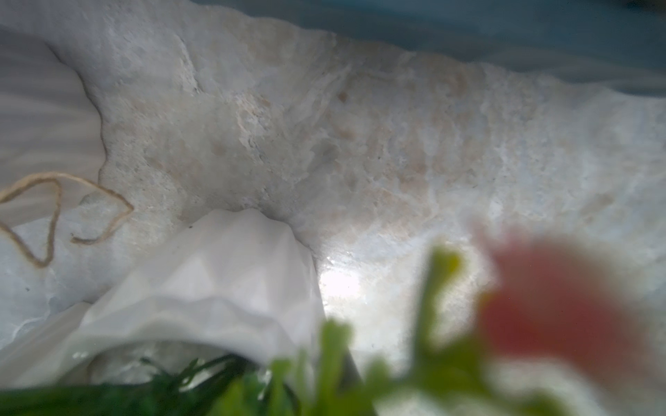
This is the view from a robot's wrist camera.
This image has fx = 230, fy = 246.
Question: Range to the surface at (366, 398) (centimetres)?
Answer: Around 6.1 cm.

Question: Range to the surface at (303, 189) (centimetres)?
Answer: Around 11.6 cm.

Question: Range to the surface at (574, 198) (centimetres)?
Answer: Around 11.5 cm.

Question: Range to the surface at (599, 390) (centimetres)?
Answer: Around 14.0 cm.

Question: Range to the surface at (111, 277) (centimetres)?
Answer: Around 13.4 cm.

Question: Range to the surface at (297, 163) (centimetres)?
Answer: Around 11.3 cm.

